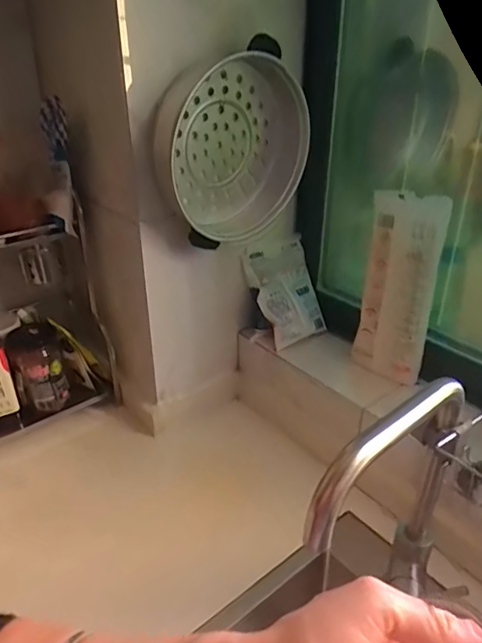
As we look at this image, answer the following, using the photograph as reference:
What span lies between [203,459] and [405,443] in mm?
351

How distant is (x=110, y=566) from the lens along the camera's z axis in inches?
31.79

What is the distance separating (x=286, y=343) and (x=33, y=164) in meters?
0.537

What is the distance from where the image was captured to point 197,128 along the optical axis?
2.393 ft

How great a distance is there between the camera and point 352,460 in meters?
0.394

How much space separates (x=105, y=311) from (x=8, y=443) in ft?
0.992

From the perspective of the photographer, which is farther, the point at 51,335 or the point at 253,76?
the point at 51,335

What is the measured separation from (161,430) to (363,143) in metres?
0.654

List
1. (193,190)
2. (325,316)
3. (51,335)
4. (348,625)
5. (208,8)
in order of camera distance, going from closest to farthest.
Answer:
(348,625) < (208,8) < (193,190) < (51,335) < (325,316)

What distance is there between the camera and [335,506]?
1.285 ft

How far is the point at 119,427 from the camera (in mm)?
939

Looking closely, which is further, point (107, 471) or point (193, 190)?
point (107, 471)

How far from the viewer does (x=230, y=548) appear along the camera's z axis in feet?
2.697

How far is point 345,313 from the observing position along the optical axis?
3.295ft

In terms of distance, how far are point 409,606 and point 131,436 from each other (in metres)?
0.748

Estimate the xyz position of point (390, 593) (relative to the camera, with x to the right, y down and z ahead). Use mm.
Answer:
(70, 128, 240)

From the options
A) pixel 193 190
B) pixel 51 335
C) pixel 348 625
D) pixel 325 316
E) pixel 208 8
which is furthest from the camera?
pixel 325 316

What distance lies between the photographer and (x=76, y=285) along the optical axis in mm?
1029

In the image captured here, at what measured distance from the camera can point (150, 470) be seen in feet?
2.947

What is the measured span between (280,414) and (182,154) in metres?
0.461

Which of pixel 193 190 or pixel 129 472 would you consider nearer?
pixel 193 190

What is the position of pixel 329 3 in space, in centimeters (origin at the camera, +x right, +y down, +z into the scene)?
(13.3, -47.7, 76.4)

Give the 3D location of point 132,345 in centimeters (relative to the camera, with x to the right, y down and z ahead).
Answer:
(-21.5, 4.7, 100.5)
